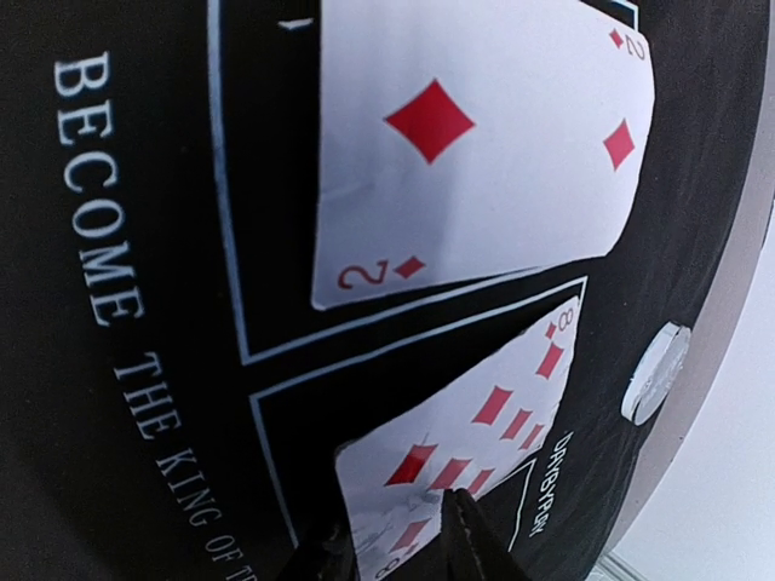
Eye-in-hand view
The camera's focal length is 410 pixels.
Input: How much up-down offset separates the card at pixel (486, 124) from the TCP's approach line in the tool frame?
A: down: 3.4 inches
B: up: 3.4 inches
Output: B
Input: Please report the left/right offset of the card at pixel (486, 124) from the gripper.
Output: Right: 0.5 inches
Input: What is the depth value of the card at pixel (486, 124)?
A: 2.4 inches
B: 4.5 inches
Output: A
